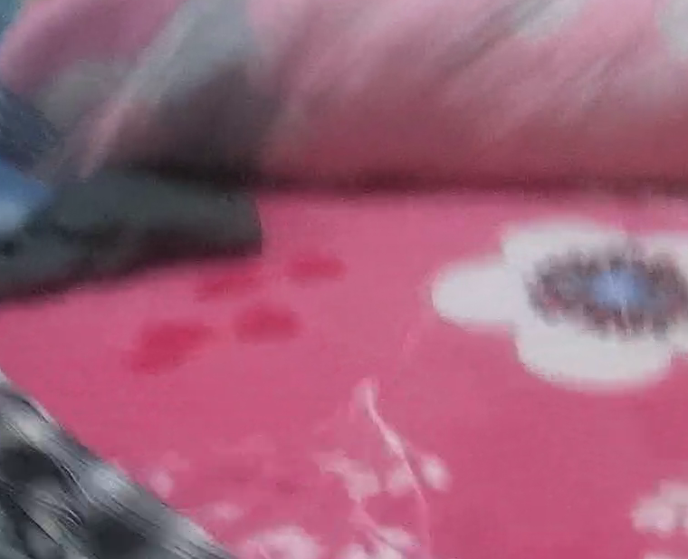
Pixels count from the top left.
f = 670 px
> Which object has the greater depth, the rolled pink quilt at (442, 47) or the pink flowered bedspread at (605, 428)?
The rolled pink quilt.
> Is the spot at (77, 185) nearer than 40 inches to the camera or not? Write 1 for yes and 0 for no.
1
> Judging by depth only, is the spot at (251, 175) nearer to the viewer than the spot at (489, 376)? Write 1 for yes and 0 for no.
0
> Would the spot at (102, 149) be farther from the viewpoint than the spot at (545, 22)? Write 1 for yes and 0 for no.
1
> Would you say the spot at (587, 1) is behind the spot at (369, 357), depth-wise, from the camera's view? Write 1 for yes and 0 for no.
1
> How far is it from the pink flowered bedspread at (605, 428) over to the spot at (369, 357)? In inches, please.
About 5.8 inches, straight-line.
